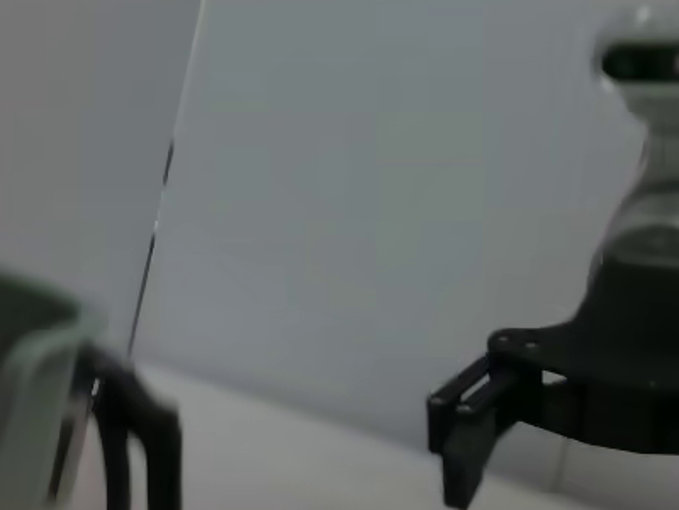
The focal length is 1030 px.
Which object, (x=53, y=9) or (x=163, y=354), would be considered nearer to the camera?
(x=53, y=9)

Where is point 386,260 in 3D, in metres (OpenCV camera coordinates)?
(0.040, 0.005, 0.889)

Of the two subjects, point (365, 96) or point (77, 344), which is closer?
point (77, 344)

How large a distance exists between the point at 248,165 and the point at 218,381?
0.649 feet

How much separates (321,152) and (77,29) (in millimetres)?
254

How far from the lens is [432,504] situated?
2.560 feet

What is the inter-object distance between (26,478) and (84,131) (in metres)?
0.49

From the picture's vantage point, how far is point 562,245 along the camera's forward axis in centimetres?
86.1

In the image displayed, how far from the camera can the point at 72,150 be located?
747 millimetres

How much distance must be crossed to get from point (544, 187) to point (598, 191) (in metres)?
0.04

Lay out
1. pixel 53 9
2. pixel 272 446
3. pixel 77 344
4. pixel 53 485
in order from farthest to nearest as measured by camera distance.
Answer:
1. pixel 272 446
2. pixel 53 9
3. pixel 53 485
4. pixel 77 344

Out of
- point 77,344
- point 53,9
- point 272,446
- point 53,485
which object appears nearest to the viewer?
point 77,344

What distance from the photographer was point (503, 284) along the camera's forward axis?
34.42 inches

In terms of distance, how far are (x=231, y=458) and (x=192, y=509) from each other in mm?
104

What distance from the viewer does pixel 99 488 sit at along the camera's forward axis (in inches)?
25.28

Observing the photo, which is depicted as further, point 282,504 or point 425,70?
point 425,70

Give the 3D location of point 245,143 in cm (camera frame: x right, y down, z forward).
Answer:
(-8.2, -9.7, 89.5)

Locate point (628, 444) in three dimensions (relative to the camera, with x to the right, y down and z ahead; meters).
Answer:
(0.117, 0.077, 0.440)

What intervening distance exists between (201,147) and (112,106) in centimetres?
13.0

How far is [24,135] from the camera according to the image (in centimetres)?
68.3

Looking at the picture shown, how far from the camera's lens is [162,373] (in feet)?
3.01

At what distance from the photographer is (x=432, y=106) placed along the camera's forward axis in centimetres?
86.3

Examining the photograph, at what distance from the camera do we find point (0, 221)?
686 mm
